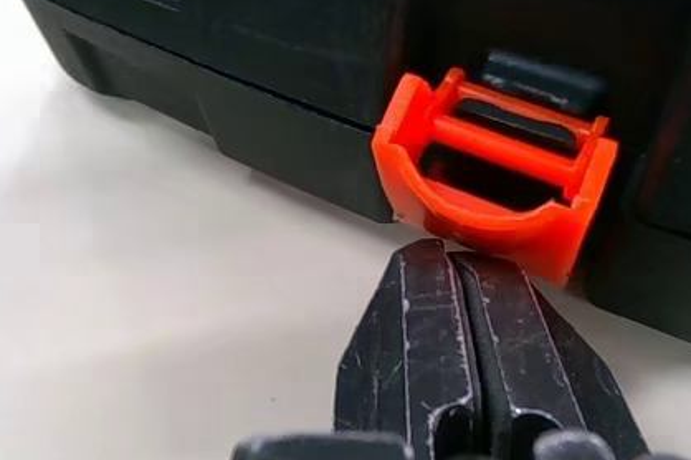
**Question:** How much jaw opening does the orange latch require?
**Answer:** 27 mm

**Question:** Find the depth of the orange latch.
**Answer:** 85 mm

